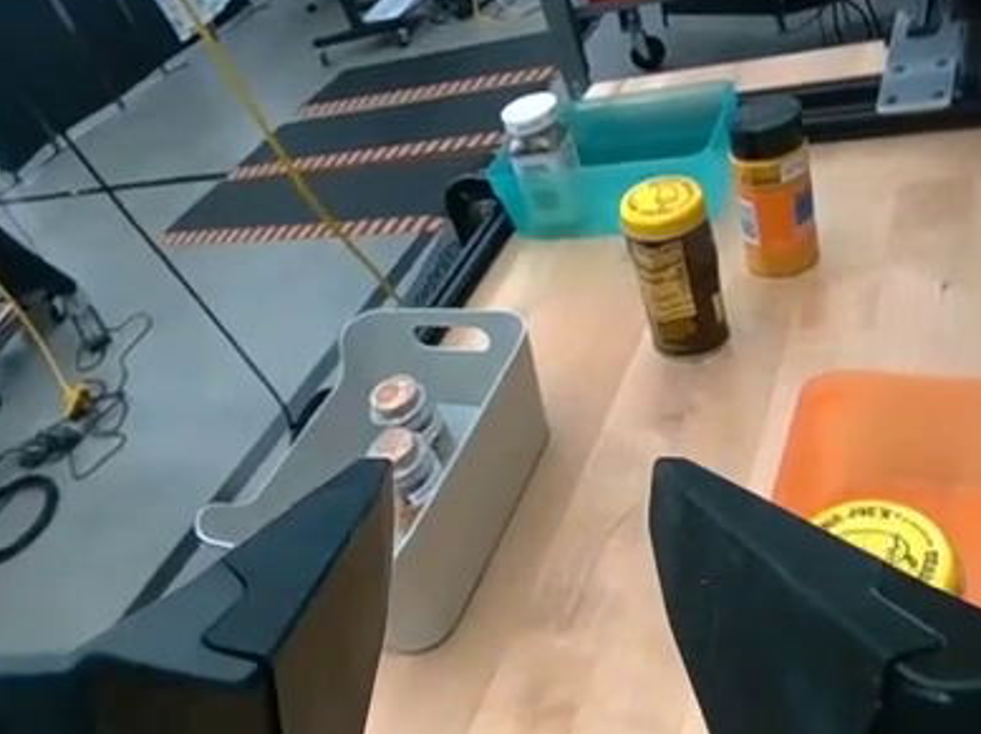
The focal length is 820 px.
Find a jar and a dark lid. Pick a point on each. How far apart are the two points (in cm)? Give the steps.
Jar: at (672, 245), depth ≈ 47.2 cm
Dark lid: at (767, 127), depth ≈ 49.3 cm
Difference across the image ≈ 9.9 cm
Depth difference = 49.3 − 47.2 = 2.1 cm
Total distance = √(difference across the image² + depth difference²) = √(9.9² + 2.1²) = 10.1 cm
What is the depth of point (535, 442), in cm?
49.5
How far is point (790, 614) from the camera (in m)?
0.071
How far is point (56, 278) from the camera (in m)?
3.078
